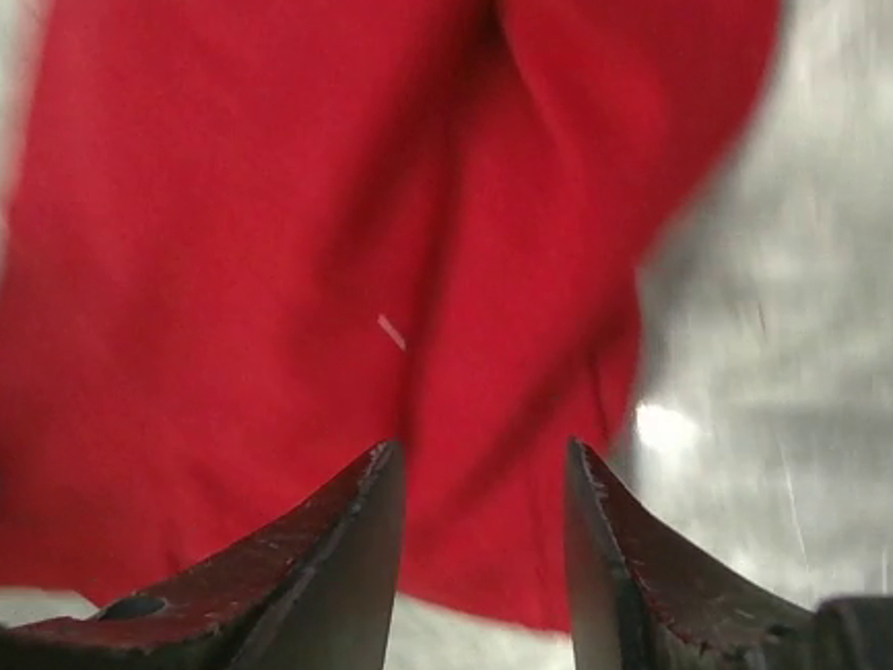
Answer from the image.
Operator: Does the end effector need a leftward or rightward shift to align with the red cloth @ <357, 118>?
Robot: Left
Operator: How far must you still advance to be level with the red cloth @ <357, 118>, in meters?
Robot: 0.088m
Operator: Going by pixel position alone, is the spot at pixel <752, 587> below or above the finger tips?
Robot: Below
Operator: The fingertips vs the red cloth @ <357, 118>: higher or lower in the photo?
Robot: Lower
